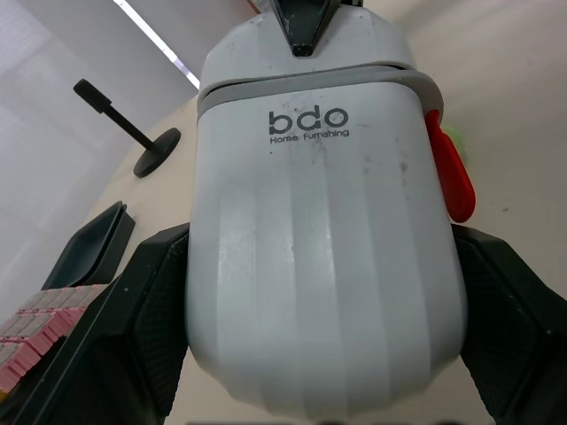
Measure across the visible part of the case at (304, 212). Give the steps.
Real size ≈ 5.9 cm
Edges: (191, 212), (446, 212)
Apparent size = 446 − 191 = 255 px
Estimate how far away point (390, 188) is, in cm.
7.2
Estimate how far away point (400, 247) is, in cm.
6.7
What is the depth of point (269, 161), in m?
0.079
